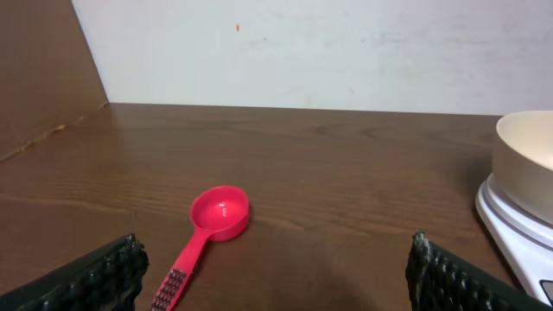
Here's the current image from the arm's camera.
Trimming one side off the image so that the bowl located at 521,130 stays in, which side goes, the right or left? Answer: left
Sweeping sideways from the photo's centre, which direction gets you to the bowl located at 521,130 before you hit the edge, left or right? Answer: right
